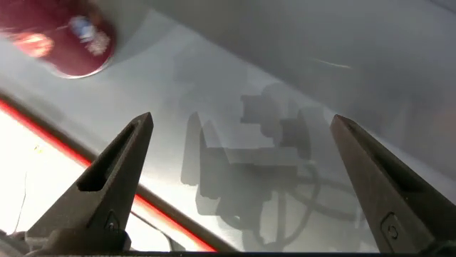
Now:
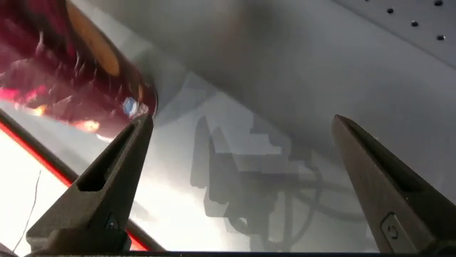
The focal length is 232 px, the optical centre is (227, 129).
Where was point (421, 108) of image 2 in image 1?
[384, 41]
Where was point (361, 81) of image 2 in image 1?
[325, 19]
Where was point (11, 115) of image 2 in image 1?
out of view
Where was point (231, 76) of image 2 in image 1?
[194, 22]
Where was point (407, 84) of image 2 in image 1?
[370, 19]
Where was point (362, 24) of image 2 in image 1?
out of view
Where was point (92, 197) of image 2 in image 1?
on the gripper
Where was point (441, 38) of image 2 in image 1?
out of view
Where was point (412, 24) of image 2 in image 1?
out of view
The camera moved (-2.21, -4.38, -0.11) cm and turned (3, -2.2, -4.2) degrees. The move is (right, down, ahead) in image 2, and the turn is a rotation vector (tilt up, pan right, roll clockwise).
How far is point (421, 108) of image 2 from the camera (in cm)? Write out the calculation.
Match in image 1: (384, 41)
Lens distortion: small
With the camera's turn undone = (384, 41) rotated by (-3, 2.2, 4.2) degrees = (400, 64)
Disparity in y = 64 - 108 = -44 px
Pixels from centre = 64 - 129 = -65 px
Depth = (focal length * move down - pixels from centre * move ahead) / disparity = (232 * (-4.38) - (-65) * (-0.11)) / (-44) = (-1016.16 - 7.15) / (-44) = -1023.31 / (-44) = 23.3 cm
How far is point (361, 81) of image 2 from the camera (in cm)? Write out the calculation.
Match in image 1: (325, 19)
Lens distortion: small
With the camera's turn undone = (325, 19) rotated by (-3, 2.2, 4.2) degrees = (341, 39)
Disparity in y = 39 - 81 = -42 px
Pixels from centre = 39 - 129 = -90 px
Depth = (focal length * move down - pixels from centre * move ahead) / disparity = (232 * (-4.38) - (-90) * (-0.11)) / (-42) = (-1016.16 - 9.9) / (-42) = -1026.06 / (-42) = 24.4 cm
